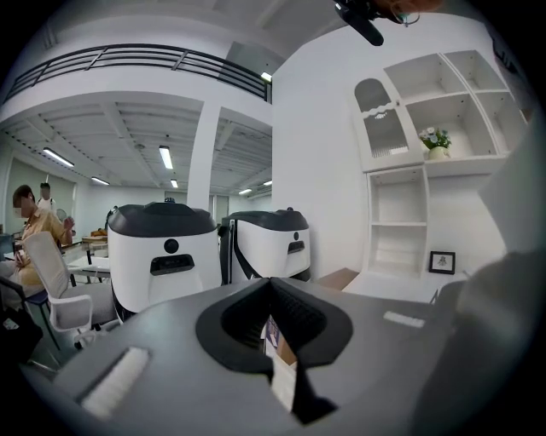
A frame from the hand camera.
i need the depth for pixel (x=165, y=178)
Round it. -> 3.9 metres
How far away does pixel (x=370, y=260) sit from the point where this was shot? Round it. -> 0.5 metres
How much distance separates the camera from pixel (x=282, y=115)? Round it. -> 1.4 metres
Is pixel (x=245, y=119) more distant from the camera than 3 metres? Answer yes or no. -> No
